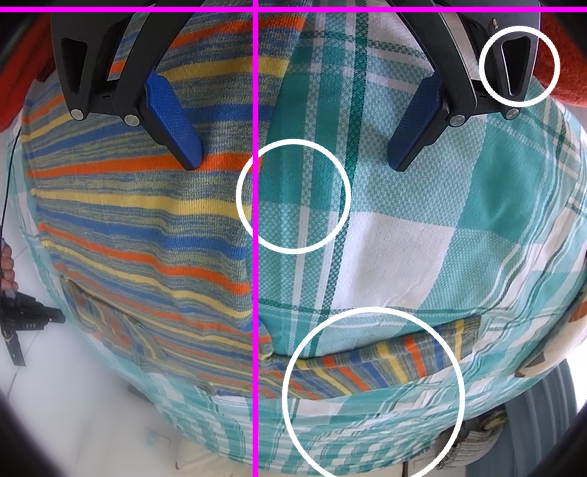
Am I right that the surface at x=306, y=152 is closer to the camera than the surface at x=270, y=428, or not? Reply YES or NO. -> YES
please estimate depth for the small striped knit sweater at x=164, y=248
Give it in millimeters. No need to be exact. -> 143 millimetres
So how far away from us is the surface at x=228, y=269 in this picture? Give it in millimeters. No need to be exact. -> 143 millimetres
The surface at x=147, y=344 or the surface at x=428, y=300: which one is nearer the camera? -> the surface at x=428, y=300
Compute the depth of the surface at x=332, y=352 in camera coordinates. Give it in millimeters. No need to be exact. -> 212 millimetres
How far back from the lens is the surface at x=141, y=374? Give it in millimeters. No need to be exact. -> 383 millimetres
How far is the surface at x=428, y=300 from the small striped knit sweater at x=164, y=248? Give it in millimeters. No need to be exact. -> 207 millimetres
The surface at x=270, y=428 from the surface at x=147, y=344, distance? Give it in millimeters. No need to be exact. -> 604 millimetres
